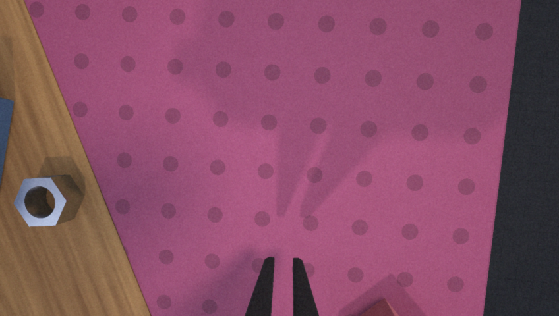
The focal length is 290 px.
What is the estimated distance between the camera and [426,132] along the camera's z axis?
116 millimetres

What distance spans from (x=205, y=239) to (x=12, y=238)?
8.7 centimetres

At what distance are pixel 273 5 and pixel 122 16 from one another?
0.204 ft

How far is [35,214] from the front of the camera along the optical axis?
118 mm

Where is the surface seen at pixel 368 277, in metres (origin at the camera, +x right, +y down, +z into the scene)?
(0.037, 0.049, 0.121)

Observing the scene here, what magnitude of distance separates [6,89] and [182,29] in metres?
0.080

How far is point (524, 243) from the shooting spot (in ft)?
2.550

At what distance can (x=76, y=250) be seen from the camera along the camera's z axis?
0.127 meters

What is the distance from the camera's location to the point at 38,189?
12.1 cm

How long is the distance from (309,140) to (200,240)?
6.3 centimetres

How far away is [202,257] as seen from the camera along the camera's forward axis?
0.125 metres

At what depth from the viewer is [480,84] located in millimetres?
114

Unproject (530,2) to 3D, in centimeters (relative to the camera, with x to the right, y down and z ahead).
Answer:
(63.6, -39.5, 74.0)

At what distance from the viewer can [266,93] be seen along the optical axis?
0.390 feet
